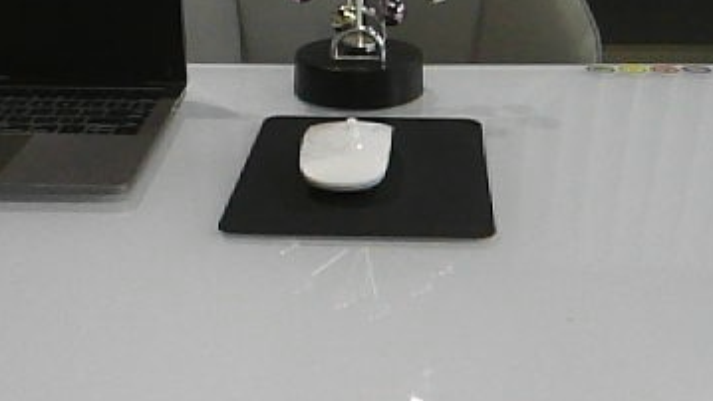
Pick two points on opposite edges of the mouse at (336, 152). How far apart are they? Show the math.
True size ≈ 5.8 cm
Edge pixels: (300, 148), (389, 160)
Apparent size = √((389 - 300)² + (160 - 148)²) = 90 px
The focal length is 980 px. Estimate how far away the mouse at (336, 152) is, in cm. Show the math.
Distance = focal length · true size / apparent size = 980 · 5.8 / 90 = 63.2 cm
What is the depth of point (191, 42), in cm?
94.8
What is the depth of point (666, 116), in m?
0.754
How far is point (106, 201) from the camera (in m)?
0.611
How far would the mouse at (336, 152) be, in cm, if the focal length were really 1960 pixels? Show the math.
Distance = focal length · true size / apparent size = 1960 · 5.8 / 90 = 126.3 cm
